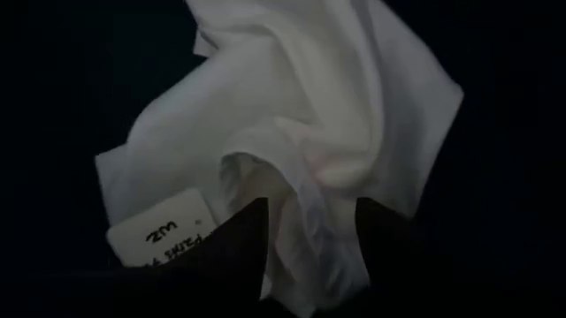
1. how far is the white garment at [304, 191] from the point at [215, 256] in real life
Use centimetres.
Best guess: 6.5 centimetres.
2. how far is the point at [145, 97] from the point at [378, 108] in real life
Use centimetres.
Best guess: 14.4 centimetres.
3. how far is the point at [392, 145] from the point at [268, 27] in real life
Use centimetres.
Best guess: 9.0 centimetres.
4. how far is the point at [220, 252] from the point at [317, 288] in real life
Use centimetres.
Best guess: 8.2 centimetres.
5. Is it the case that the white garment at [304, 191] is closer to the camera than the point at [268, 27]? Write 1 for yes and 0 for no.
1
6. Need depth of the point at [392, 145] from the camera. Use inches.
About 5.7 inches from the camera.
